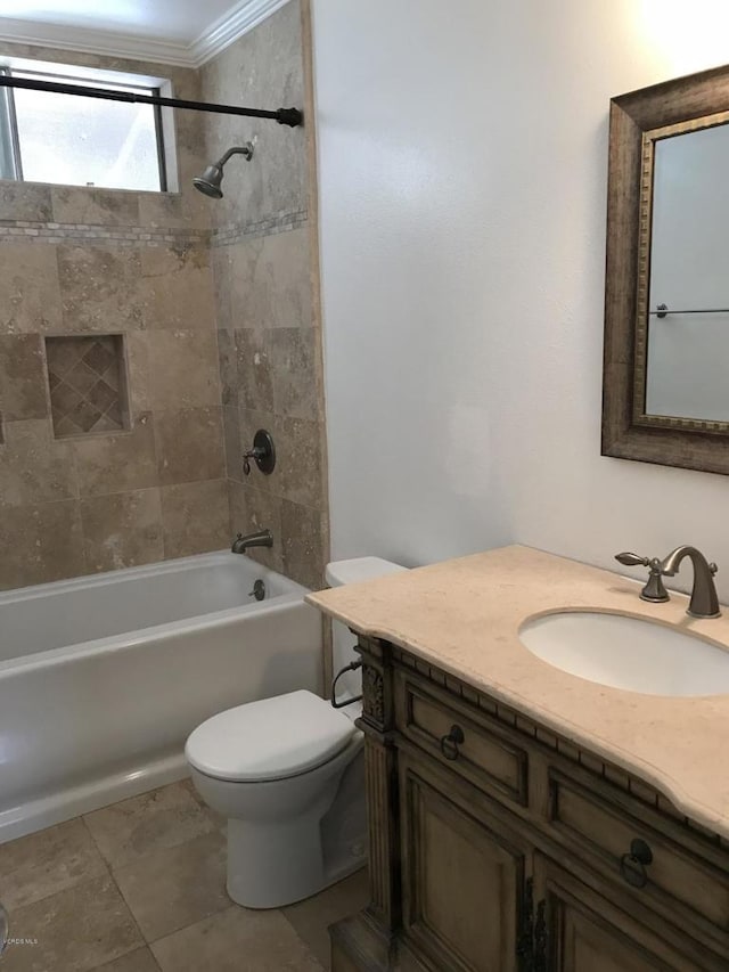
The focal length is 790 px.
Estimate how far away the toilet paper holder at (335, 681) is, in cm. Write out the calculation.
Opposite edges: (347, 664), (346, 706)
Actual size: about 11.6 cm
Apparent size = sqrt((347 - 346)^2 + (706 - 664)^2) = 42 px
Distance from the camera = focal length * actual size / apparent size = 790 * 11.6 / 42 = 218.2 cm
